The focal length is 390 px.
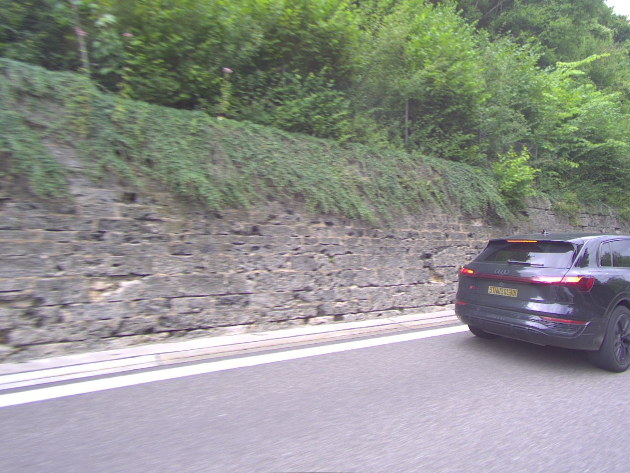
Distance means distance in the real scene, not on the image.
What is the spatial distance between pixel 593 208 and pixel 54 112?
557 inches

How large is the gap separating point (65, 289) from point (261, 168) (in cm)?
322

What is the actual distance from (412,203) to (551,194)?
5778 mm

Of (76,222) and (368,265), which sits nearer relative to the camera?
(76,222)

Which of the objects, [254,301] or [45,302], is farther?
[254,301]

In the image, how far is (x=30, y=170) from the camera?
4.74m

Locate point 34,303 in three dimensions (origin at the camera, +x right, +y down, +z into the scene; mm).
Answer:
(-3276, 752, 4550)

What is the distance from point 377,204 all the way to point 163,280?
13.6 feet

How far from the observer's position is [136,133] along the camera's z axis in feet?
18.0

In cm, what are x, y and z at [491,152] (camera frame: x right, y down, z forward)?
(481, -220, 1053)

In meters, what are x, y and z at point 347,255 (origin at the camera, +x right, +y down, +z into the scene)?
(0.59, 0.33, 7.02)

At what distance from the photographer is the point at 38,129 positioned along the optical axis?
4937mm

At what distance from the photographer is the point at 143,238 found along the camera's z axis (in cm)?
531

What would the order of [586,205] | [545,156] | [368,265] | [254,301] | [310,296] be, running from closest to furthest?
[254,301] → [310,296] → [368,265] → [545,156] → [586,205]

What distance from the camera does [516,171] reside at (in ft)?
31.3

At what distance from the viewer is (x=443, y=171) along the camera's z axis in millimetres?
8852

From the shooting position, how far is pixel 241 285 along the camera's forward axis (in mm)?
5855

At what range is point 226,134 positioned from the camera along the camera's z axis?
20.7 ft

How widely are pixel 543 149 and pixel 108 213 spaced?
38.0ft

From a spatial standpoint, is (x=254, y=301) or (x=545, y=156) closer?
(x=254, y=301)

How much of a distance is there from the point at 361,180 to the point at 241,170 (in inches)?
93.8

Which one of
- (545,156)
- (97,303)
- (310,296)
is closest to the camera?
(97,303)

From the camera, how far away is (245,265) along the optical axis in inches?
233
